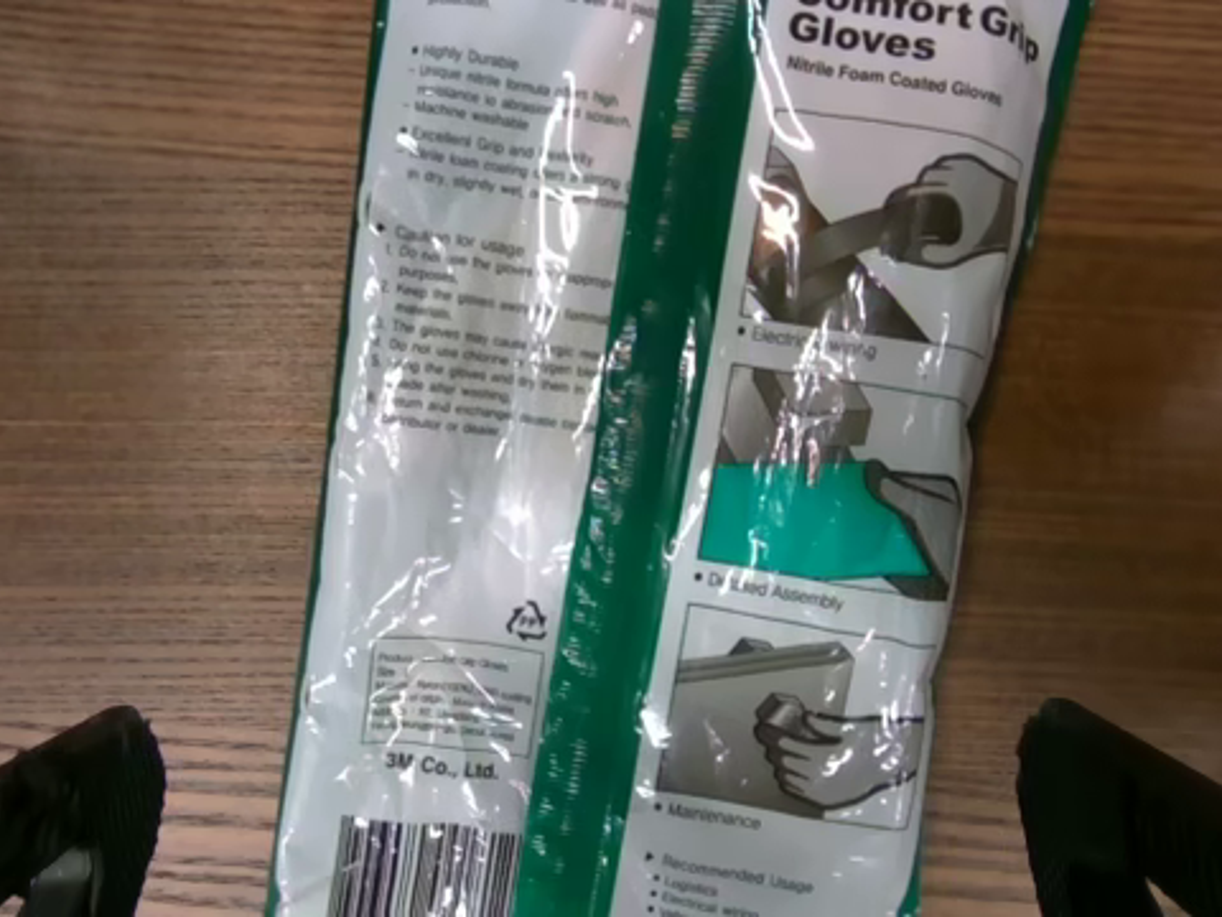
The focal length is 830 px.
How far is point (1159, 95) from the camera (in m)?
0.169
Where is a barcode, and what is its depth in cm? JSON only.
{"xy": [418, 869], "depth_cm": 16.6}
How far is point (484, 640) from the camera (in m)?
0.163
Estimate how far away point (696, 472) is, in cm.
16.0
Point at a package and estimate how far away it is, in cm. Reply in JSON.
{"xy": [701, 192], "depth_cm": 15.5}
